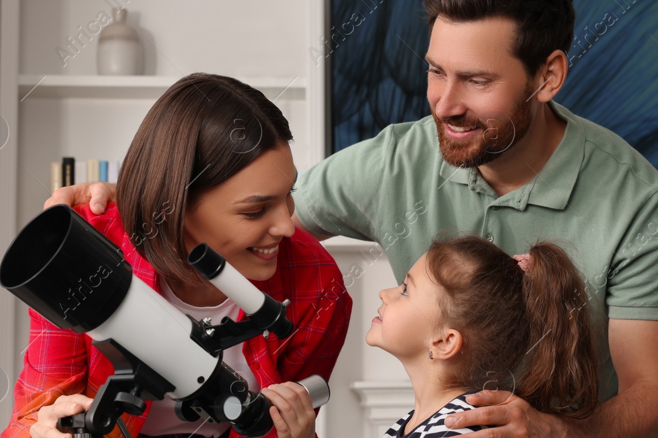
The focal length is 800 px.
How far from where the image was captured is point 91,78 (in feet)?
8.74

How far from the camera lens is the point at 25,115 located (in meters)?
2.79

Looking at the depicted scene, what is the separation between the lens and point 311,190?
1595mm

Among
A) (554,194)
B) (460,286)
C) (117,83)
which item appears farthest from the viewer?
(117,83)

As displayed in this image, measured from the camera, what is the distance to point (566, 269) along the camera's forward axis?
1.17 metres

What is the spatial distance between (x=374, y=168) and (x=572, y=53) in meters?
1.49

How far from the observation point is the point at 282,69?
2.80m

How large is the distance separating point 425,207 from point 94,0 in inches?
72.4

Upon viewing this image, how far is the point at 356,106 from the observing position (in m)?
2.68

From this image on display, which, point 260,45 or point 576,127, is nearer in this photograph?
point 576,127

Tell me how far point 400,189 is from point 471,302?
0.39 m

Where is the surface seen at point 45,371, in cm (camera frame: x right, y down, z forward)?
(-38, 20, 108)

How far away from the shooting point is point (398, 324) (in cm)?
115

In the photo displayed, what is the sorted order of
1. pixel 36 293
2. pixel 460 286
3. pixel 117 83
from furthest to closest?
pixel 117 83
pixel 460 286
pixel 36 293

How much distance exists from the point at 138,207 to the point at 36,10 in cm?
194

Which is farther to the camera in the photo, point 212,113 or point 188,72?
point 188,72

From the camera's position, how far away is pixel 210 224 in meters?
1.17

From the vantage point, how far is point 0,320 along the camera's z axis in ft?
8.47

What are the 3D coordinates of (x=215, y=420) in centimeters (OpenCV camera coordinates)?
(-13, 23, 91)

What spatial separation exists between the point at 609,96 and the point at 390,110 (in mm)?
749

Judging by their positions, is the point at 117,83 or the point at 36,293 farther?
the point at 117,83

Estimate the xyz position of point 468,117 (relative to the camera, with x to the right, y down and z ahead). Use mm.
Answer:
(247, -180, 1418)

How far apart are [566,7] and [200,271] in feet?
3.23
